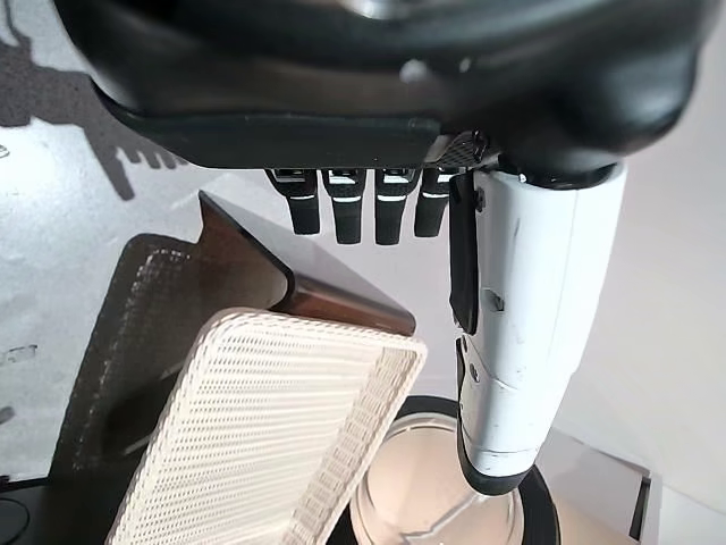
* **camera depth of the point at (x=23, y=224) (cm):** 41.8
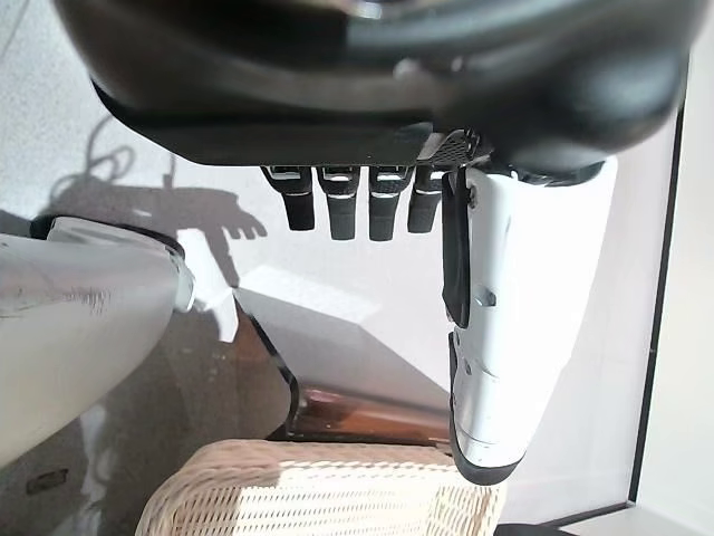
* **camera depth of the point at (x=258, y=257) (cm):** 54.2
